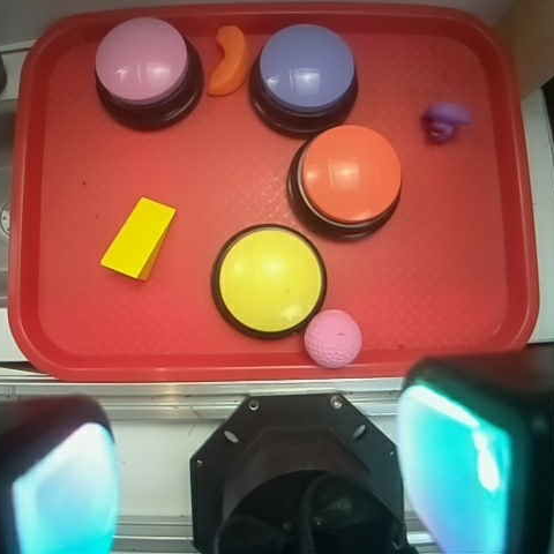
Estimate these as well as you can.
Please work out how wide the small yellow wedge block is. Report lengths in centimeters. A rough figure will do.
Approximately 3 cm.

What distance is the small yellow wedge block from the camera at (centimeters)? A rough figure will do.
Approximately 28 cm.

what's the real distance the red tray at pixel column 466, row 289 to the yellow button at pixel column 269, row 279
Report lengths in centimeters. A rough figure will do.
Approximately 16 cm.

